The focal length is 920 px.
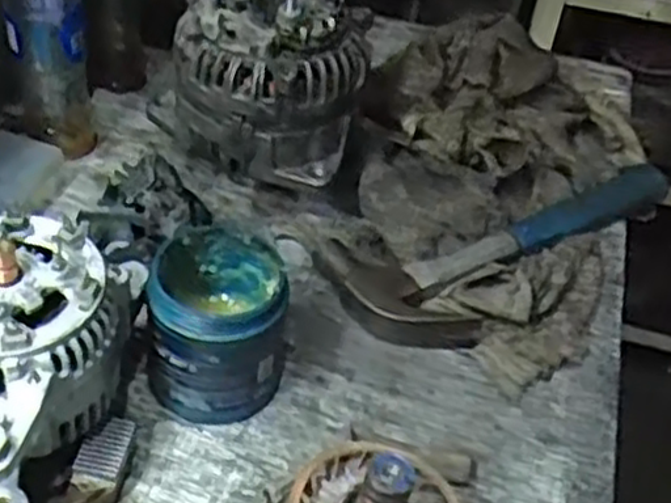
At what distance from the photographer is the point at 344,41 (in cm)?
72.6

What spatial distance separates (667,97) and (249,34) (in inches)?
51.01

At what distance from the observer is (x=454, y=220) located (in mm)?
780

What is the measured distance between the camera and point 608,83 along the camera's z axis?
40.84 inches

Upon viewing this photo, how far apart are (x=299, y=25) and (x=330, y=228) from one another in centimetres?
17.6

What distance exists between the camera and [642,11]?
5.076ft

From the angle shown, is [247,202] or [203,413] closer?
[203,413]

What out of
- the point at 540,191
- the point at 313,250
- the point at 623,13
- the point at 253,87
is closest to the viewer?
the point at 253,87

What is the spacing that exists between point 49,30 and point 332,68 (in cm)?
23.8

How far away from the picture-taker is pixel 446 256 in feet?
2.485

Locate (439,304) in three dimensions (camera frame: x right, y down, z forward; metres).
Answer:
(0.079, 0.040, 0.726)

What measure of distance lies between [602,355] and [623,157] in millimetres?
272

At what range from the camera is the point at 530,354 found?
2.315ft

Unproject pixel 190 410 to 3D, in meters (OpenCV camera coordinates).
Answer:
(-0.097, 0.107, 0.620)

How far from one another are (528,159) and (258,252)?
0.327 meters

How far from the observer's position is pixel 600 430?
2.208ft

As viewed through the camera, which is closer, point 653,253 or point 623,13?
point 623,13

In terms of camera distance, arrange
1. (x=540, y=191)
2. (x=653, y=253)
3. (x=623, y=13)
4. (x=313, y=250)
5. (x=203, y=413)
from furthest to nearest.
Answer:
(x=653, y=253) → (x=623, y=13) → (x=540, y=191) → (x=313, y=250) → (x=203, y=413)

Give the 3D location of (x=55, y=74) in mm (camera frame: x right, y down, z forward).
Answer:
(-239, -152, 766)

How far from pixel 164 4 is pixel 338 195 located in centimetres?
29.2

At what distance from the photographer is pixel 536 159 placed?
33.95 inches

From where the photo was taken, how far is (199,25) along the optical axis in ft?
2.381

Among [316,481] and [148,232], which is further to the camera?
[148,232]
